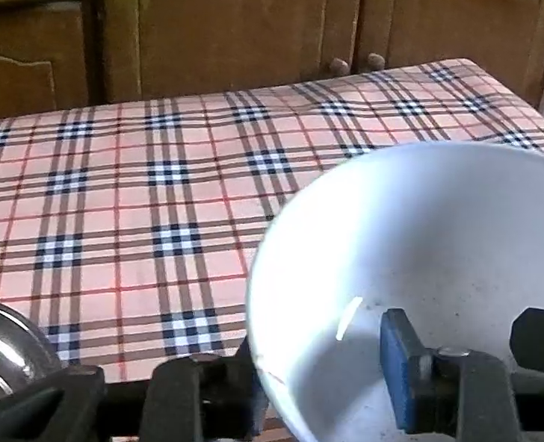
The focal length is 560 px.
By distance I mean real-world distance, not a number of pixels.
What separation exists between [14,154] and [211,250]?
0.868 ft

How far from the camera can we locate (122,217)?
1.582ft

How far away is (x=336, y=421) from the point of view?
0.142 metres

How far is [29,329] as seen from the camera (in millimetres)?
340

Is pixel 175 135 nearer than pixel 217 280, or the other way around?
pixel 217 280

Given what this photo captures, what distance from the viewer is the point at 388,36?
0.807 meters

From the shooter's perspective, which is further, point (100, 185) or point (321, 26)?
point (321, 26)

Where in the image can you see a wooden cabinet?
[230, 8]

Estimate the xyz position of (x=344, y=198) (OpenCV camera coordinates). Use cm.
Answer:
(2.1, -0.6, 15.9)

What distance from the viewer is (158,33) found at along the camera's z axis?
743 mm

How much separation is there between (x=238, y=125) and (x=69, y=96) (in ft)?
1.064

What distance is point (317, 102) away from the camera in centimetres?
66.9

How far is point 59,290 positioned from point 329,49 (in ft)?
1.835

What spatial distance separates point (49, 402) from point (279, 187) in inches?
17.62

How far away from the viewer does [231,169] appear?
54.6 cm

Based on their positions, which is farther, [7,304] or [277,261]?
[7,304]

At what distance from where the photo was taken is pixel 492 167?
0.165m

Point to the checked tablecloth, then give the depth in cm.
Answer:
[74, 202], 49.4 cm

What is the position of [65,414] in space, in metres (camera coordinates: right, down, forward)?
(-0.034, 0.031, 0.082)
